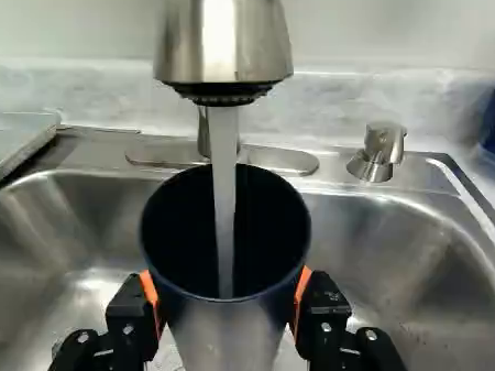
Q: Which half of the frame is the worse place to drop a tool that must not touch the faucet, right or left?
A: Right
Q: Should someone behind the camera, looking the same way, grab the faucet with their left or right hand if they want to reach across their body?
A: Left
